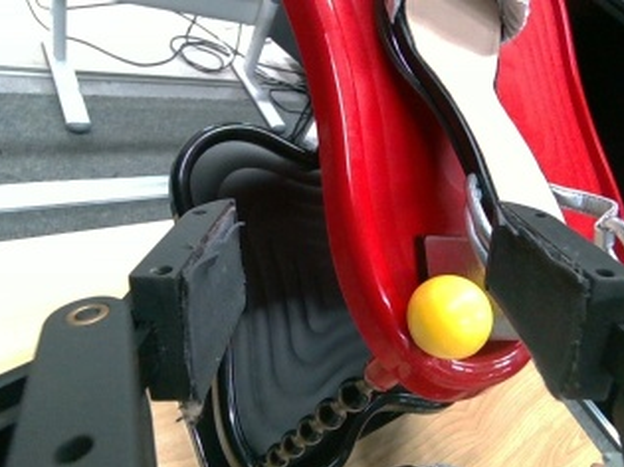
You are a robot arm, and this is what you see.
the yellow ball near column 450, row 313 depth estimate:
0.15 metres.
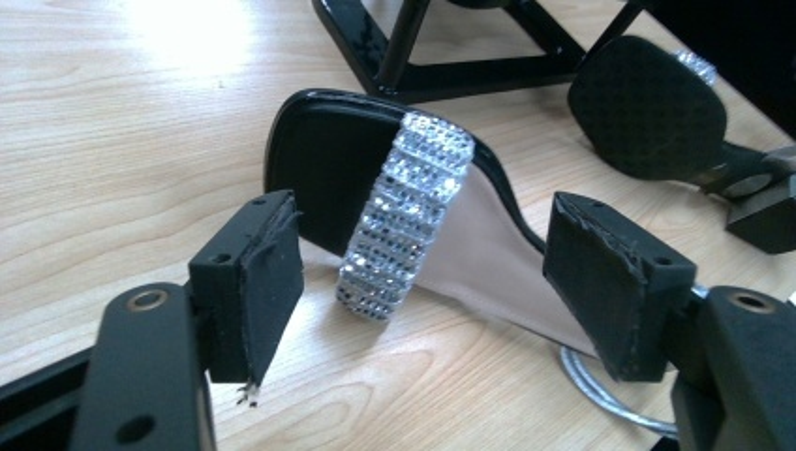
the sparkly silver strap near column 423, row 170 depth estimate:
0.15 metres.
